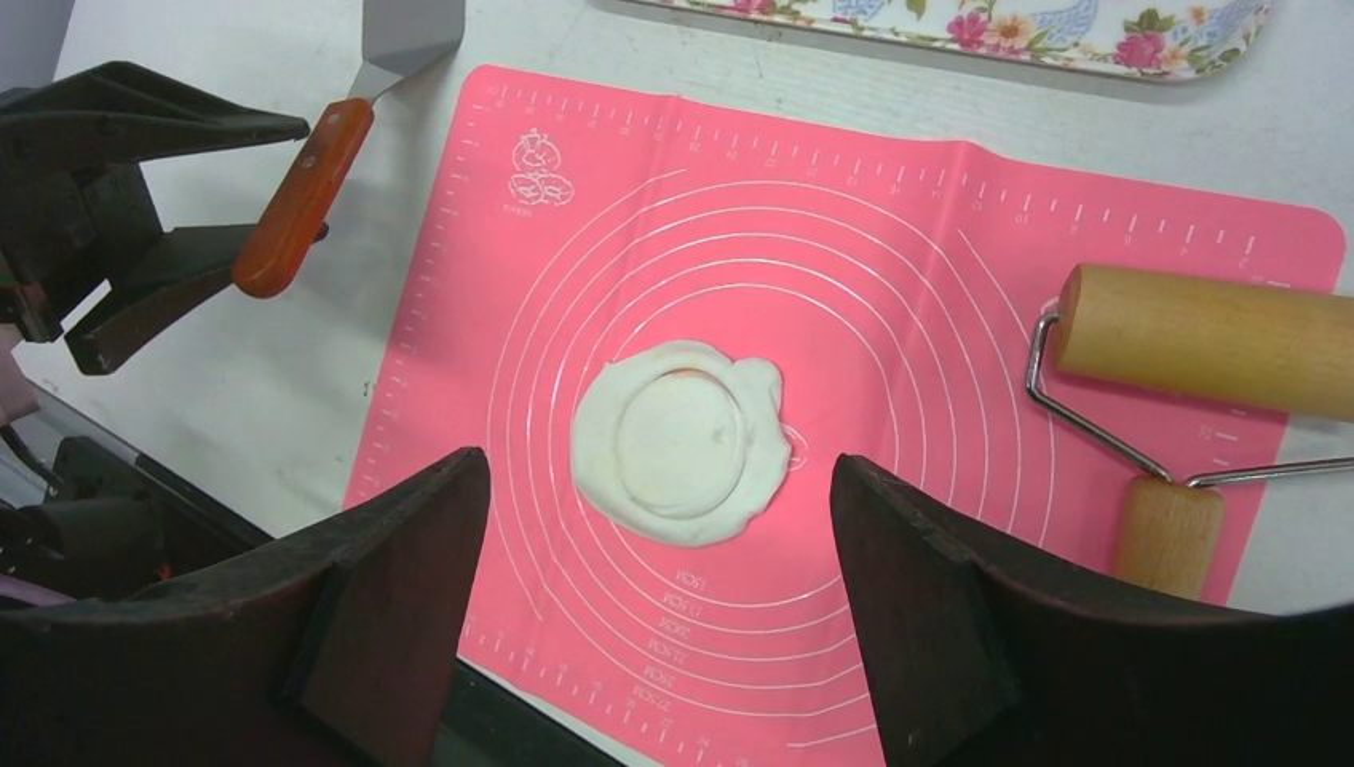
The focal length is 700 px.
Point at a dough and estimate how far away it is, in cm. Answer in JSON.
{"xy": [679, 451], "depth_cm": 31.8}
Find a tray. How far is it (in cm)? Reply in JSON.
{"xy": [1167, 40], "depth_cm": 26.1}
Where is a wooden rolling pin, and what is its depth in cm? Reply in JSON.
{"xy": [1228, 342], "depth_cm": 22.1}
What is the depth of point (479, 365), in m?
0.36
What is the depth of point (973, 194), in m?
0.28
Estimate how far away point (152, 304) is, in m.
0.30
